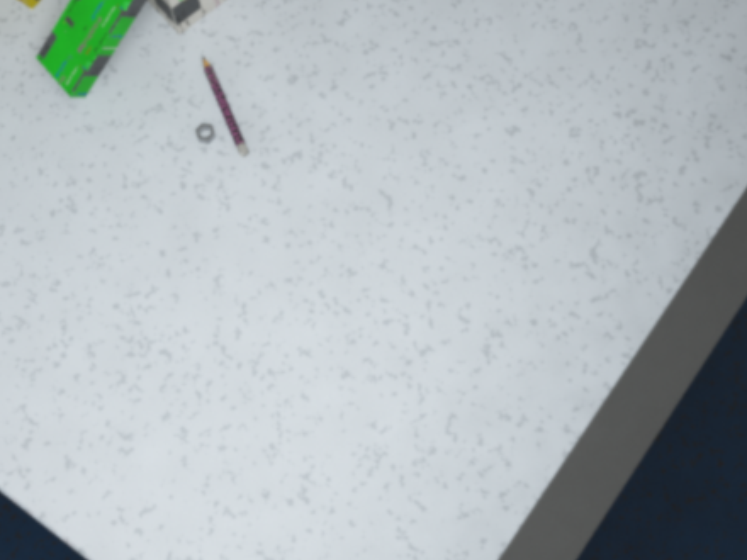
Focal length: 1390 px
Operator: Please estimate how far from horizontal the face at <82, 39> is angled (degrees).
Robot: around 40 degrees
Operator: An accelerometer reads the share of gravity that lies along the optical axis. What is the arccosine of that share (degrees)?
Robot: around 20 degrees
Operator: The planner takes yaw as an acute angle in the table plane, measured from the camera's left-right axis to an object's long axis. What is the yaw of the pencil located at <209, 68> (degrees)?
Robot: around 67 degrees
